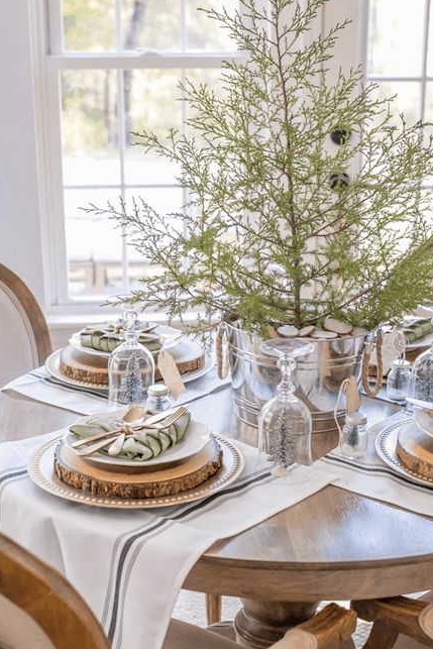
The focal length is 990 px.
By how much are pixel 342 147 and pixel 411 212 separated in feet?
0.54

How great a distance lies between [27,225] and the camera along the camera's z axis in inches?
128

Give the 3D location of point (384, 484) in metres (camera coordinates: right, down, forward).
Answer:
(0.26, 0.25, 1.53)

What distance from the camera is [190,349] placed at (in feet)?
7.10

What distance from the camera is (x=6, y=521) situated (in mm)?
1493

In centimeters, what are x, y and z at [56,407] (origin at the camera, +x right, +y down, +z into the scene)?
(-31, 16, 190)

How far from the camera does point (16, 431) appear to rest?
69.7 inches

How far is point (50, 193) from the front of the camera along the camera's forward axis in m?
3.35

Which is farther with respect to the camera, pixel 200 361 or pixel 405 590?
pixel 200 361

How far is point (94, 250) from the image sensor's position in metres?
3.49

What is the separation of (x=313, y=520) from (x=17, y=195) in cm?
209

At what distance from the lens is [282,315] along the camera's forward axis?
1.73 metres

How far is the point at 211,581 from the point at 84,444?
0.34 metres

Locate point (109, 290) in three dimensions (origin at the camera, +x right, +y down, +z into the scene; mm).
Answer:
(-381, -121, 3530)

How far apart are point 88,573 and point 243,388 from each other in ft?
1.82

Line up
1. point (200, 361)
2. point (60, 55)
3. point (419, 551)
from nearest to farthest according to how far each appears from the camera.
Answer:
point (419, 551), point (200, 361), point (60, 55)

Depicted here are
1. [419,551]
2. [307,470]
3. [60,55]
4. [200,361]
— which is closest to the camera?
[419,551]

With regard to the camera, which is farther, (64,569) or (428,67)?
(428,67)

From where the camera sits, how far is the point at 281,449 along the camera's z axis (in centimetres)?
159

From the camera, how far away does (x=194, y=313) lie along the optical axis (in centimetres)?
348

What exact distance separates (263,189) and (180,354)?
0.52 meters

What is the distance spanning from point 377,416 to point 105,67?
6.16 ft

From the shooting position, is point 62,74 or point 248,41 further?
point 62,74
